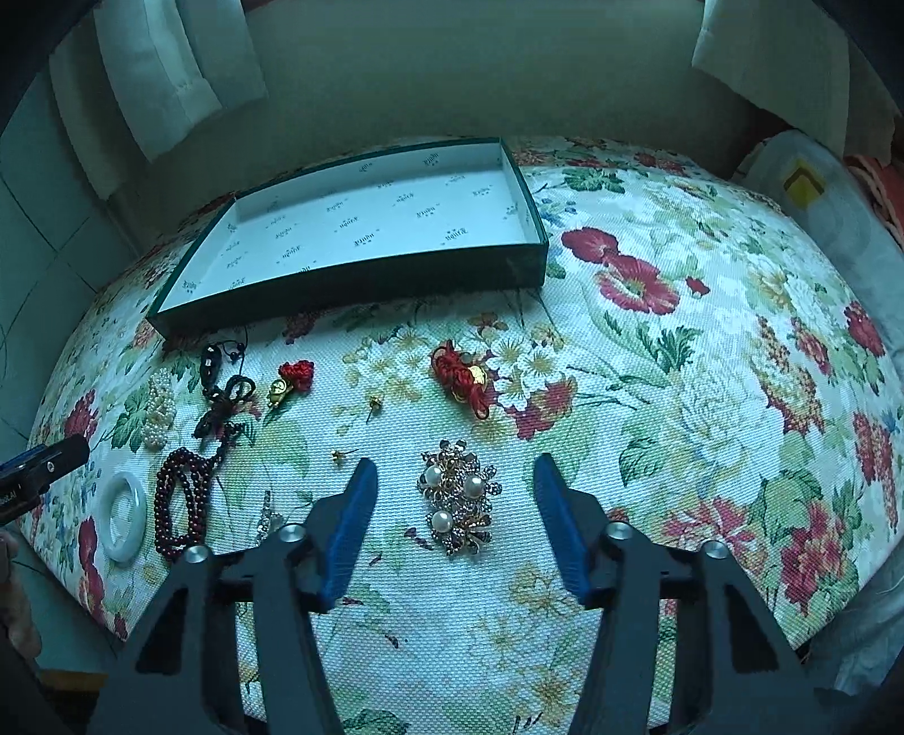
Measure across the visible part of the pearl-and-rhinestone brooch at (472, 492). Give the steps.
True size ≈ 3.2 cm
Opposite edges: (429, 505), (500, 485)
Apparent size = √((500 - 429)² + (505 - 485)²) = 74 px
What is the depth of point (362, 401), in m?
0.182
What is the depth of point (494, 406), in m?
0.172
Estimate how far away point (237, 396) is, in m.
0.190
